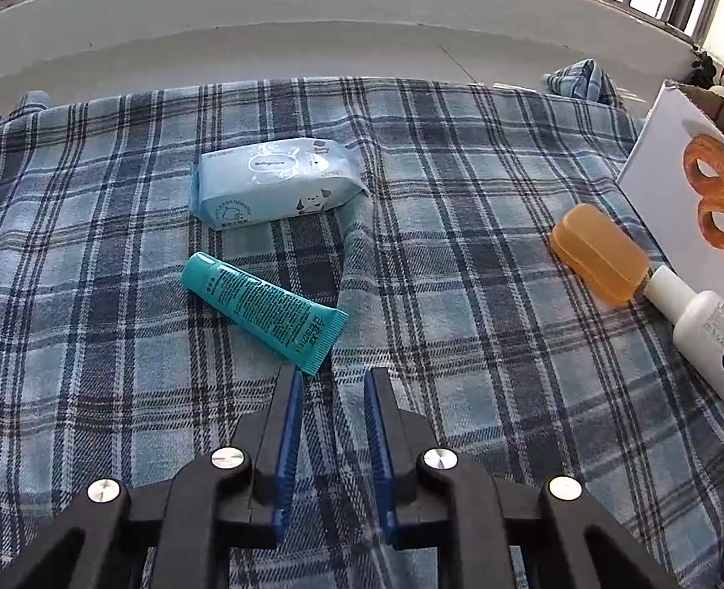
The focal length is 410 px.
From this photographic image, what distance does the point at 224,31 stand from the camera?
14.15 inches

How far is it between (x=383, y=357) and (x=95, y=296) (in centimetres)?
13.5

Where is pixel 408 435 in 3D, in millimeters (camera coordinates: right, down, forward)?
(11, 31, 88)

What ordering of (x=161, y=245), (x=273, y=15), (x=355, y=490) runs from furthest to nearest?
1. (x=273, y=15)
2. (x=161, y=245)
3. (x=355, y=490)

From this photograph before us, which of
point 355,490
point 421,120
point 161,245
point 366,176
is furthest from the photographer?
point 421,120

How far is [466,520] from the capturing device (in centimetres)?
6.1

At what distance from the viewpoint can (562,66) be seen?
410mm

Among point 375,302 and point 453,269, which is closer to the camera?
point 375,302

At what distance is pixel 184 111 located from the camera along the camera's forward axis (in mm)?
242

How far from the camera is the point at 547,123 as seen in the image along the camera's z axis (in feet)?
0.953

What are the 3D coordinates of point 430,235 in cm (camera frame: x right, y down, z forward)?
(3.5, -3.0, 20.9)

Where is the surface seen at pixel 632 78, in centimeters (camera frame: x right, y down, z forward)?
(41.6, -31.4, 45.8)

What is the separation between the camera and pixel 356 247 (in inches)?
7.30

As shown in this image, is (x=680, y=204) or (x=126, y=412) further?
(x=680, y=204)

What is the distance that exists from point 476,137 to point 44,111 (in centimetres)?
31.9

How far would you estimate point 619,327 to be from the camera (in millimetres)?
190

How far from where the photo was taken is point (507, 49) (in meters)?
0.408

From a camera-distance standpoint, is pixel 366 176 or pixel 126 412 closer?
pixel 126 412

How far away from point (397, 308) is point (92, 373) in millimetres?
136

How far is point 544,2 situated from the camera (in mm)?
406

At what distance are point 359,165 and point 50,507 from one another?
0.737ft

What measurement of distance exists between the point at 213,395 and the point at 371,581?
0.090 m

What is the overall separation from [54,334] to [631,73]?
0.740 m
